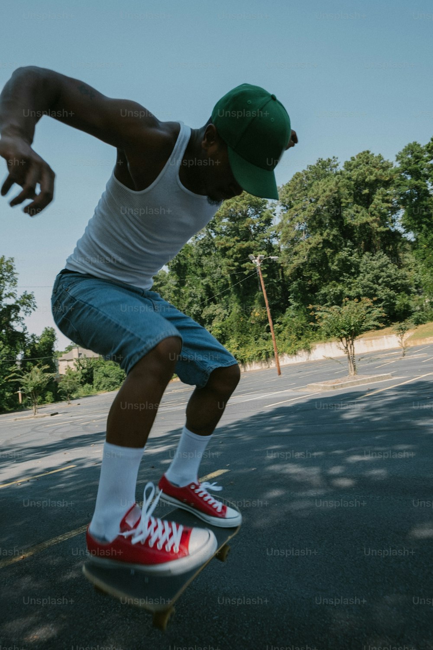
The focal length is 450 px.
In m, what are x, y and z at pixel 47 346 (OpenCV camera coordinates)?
(-18.30, 2.37, 48.56)

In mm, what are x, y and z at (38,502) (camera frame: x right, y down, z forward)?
(-1524, 1513, 3838)

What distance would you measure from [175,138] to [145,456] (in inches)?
191

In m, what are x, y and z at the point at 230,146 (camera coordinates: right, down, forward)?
(0.05, -0.68, 1.70)

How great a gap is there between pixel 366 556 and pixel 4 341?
47.3m

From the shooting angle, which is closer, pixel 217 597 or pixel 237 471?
pixel 217 597

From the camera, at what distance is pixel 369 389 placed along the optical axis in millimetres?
11438

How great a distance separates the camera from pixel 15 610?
1926 mm

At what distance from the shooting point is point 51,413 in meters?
25.5

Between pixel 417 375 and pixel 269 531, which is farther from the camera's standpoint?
pixel 417 375

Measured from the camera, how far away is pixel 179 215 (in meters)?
1.82

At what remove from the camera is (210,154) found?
1718 millimetres

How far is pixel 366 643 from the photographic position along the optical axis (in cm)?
145

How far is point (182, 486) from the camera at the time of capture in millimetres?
2088

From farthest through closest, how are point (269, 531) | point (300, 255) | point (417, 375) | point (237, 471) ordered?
point (300, 255) > point (417, 375) > point (237, 471) > point (269, 531)

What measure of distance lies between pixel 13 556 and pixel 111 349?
172cm

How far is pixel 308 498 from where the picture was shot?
301 centimetres

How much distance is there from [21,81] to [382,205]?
48744mm

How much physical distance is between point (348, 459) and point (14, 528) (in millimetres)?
2771

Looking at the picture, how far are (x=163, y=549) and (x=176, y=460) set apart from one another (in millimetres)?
632

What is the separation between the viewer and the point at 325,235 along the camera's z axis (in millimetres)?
45625

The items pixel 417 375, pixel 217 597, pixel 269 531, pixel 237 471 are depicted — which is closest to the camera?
pixel 217 597

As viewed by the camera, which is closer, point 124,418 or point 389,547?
point 124,418
